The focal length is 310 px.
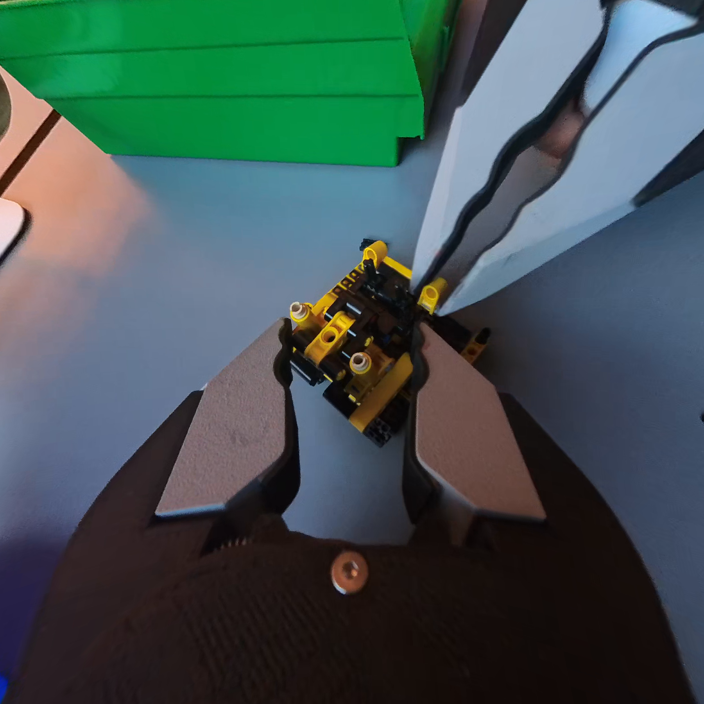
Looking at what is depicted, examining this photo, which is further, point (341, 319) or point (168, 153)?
point (168, 153)

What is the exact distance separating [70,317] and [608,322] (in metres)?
0.343

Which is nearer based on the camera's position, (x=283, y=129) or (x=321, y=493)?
(x=321, y=493)

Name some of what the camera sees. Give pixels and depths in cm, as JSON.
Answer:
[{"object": "green bin", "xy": [221, 79], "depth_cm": 18.4}, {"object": "yellow connector", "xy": [432, 294], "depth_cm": 13.2}, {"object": "grey table", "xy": [181, 303], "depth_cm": 21.6}]

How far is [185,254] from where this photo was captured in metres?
0.229

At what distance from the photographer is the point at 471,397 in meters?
0.089

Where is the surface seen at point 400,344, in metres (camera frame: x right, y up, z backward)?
(0.021, 0.003, -0.134)

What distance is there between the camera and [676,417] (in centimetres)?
14.3

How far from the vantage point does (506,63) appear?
10.0 centimetres

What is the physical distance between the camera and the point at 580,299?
16.8 cm

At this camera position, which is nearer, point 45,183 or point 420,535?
point 420,535

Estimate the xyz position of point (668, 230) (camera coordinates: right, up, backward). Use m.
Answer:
(0.172, 0.066, -0.171)

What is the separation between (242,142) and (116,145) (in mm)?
128

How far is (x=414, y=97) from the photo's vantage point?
0.167m

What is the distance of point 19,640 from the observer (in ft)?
0.533

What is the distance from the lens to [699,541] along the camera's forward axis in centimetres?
12.7

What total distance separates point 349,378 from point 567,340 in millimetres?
119

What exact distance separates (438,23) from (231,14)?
0.382 ft
